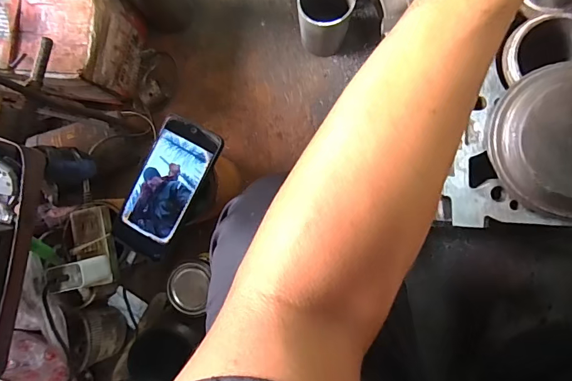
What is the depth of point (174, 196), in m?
0.473
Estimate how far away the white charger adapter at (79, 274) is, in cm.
47.8
